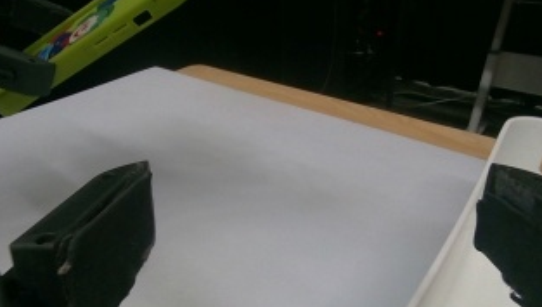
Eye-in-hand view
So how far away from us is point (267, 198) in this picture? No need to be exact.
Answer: 0.35 m.
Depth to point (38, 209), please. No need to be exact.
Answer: 0.34 m.
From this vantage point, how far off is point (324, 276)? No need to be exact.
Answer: 0.27 m.
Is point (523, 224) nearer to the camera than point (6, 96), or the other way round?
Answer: Point (523, 224).
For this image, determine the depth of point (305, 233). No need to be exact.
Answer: 0.31 m.
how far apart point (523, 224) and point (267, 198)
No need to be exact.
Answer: 0.28 m.
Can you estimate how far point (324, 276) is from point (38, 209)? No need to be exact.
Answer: 0.26 m.
